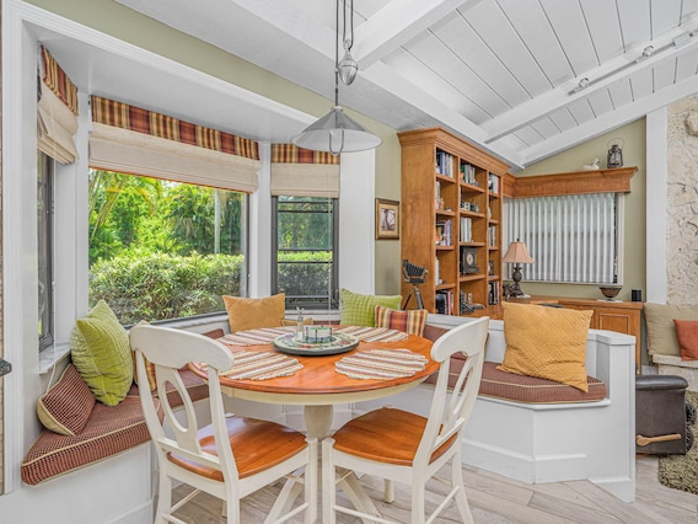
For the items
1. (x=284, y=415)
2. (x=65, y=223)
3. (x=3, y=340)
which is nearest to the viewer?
(x=3, y=340)

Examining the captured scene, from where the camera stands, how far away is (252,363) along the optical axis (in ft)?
5.82

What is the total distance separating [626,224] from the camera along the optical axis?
17.1 ft

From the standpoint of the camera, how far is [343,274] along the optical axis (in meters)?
3.62

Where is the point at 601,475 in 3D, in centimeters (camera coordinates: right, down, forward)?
(141, 119, 250)

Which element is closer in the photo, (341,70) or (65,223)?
(341,70)

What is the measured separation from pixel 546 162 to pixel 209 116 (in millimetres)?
4460

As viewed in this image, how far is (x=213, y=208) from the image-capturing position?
337cm

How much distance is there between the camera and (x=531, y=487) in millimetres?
2381

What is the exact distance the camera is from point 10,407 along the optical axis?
1613 millimetres

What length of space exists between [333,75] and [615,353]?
2.36 metres

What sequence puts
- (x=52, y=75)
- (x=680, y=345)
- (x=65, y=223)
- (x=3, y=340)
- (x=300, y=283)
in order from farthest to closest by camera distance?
(x=680, y=345)
(x=300, y=283)
(x=65, y=223)
(x=52, y=75)
(x=3, y=340)

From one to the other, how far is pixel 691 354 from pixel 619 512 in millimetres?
2998

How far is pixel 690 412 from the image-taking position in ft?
9.51

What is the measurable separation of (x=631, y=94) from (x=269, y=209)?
4084 mm

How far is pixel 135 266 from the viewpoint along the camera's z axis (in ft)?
9.51

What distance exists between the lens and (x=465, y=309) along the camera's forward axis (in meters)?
4.32

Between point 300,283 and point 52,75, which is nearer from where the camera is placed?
point 52,75

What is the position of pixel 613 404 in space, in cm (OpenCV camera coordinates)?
(148, 80, 251)

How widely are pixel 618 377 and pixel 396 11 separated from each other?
239 cm

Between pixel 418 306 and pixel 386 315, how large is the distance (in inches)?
22.3

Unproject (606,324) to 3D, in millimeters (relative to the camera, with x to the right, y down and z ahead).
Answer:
(2877, 694, 5005)

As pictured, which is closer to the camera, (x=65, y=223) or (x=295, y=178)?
(x=65, y=223)
